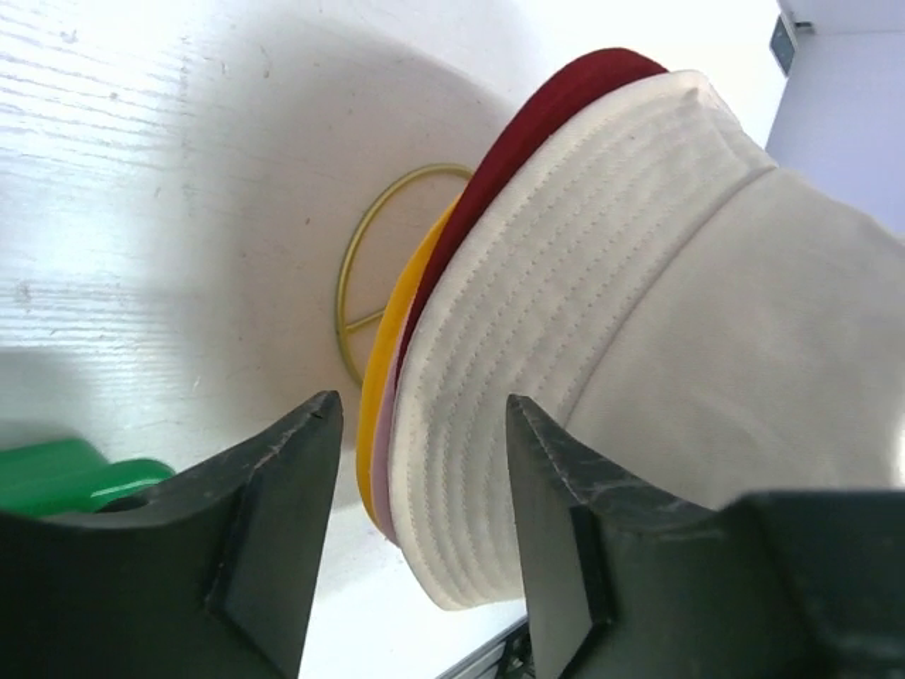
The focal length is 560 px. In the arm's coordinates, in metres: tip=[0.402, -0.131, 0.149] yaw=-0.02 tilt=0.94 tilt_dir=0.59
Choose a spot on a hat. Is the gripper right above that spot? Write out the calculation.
Hat: pixel (696, 310)
Going straight down, the gripper lands at: (194, 302)
Offset right in the picture ≈ 0.064 m
Offset up in the picture ≈ 0.022 m
Picture right, in the arm's axes = (cos(yaw), sin(yaw)) = (cos(-0.02), sin(-0.02)) = (1.000, -0.020)
Picture up, in the arm's axes = (-sin(yaw), cos(yaw)) = (0.020, 1.000)
Move = offset right × picture right + offset up × picture up = 0.064 × (1.000, -0.020) + 0.022 × (0.020, 1.000) = (0.064, 0.021) m
Goal = tip + move = (0.402, -0.131) + (0.064, 0.021) = (0.466, -0.110) m
Distance to move = √(0.064² + 0.021²) = 0.067 m
Lined up (within 0.02 m)? 0.067 ≥ 0.02, so no
